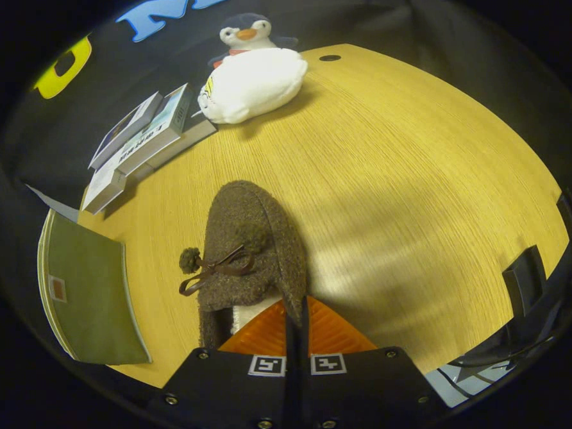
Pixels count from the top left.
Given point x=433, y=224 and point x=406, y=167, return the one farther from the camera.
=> point x=406, y=167
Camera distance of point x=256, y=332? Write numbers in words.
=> four inches
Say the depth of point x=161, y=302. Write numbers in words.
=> nine inches
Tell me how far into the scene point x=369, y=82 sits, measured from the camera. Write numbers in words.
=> eleven inches
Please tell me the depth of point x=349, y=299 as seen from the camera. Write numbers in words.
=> seven inches
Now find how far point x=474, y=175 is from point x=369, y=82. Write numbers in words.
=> ten inches
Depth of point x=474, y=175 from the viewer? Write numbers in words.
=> seven inches
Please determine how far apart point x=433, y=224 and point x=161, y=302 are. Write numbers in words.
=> fourteen inches
